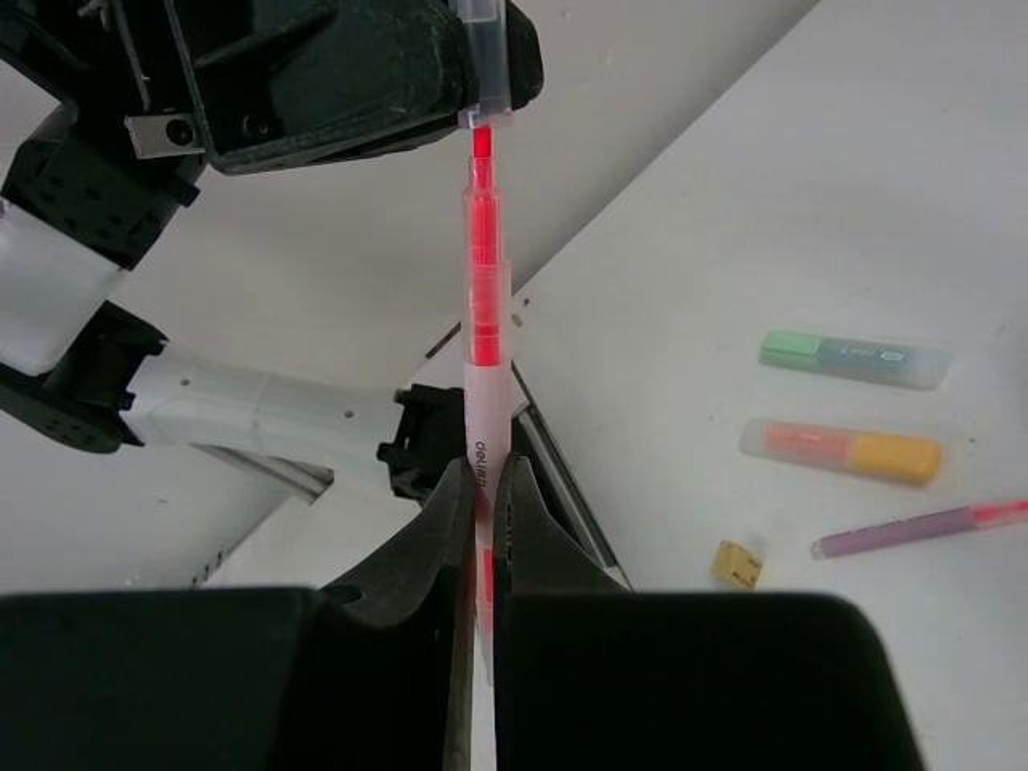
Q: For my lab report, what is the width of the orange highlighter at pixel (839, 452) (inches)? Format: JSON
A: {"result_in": 1.0}
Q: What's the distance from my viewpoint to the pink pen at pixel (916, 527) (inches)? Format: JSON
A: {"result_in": 13.1}
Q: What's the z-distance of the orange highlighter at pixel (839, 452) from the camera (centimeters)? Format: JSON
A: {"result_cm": 37.5}
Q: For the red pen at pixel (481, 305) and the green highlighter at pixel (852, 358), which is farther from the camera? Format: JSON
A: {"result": "green highlighter"}
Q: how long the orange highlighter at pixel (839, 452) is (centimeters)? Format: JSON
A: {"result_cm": 11.8}
